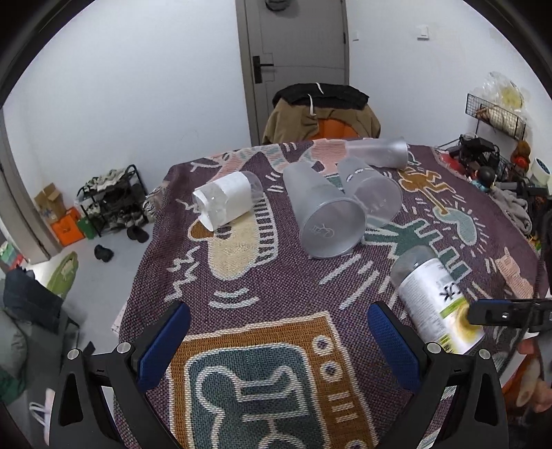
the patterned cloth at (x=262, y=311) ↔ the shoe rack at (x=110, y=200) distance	72.3 in.
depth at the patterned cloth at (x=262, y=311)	8.6 in.
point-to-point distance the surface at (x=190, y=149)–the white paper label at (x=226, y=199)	59.3 in.
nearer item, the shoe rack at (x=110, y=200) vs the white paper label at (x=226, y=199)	The white paper label.
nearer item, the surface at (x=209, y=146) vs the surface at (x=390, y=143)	The surface at (x=390, y=143).
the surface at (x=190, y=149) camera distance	58.5 in.
